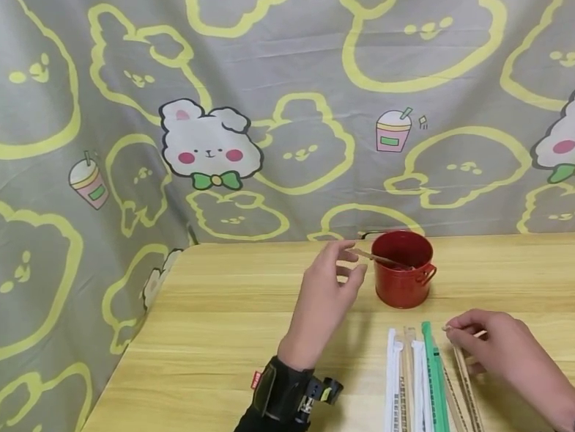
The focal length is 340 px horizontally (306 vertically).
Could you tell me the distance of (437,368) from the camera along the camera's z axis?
471 millimetres

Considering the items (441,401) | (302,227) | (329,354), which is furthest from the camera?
(302,227)

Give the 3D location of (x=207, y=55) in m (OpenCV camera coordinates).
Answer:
(-0.109, -0.244, 0.482)

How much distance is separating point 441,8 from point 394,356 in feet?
1.728

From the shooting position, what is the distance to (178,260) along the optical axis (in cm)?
77.2

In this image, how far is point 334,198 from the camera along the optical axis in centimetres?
64.7

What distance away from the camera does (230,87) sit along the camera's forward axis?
506mm

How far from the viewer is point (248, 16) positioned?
445mm

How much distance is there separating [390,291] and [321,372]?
0.563 feet

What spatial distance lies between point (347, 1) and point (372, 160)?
0.256 m

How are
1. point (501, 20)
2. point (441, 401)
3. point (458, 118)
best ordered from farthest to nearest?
1. point (458, 118)
2. point (441, 401)
3. point (501, 20)

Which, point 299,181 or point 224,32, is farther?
point 299,181

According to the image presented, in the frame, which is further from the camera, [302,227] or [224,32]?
[302,227]

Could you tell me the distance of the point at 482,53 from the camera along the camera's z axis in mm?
414

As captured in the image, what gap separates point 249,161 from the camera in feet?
1.970

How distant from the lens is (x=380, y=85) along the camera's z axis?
483 millimetres

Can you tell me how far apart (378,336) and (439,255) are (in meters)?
0.211

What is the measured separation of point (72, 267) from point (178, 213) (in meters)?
0.263

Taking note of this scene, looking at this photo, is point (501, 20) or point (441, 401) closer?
point (501, 20)

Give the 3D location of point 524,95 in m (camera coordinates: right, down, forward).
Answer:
(0.333, -0.188, 0.449)

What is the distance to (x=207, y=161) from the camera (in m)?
0.629

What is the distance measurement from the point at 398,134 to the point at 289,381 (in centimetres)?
40.8

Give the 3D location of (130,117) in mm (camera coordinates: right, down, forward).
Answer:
(-265, -186, 617)
